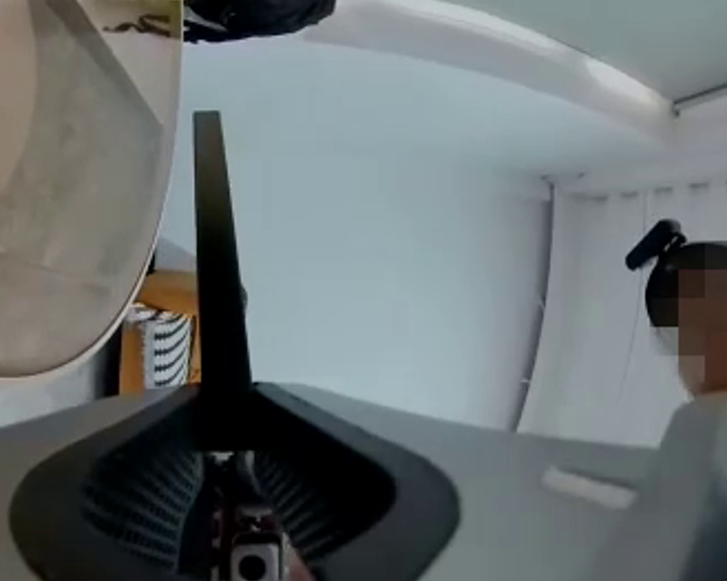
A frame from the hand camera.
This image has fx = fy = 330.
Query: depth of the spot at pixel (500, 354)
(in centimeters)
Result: 230.3 centimeters.
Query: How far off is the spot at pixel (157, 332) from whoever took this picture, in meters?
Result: 0.999 meters.
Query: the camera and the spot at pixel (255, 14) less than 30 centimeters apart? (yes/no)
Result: No.
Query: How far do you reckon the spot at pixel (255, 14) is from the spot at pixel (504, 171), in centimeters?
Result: 197.9 centimeters.
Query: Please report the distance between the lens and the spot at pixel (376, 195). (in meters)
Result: 1.858 meters.
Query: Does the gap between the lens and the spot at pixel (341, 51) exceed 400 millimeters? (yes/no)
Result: Yes.
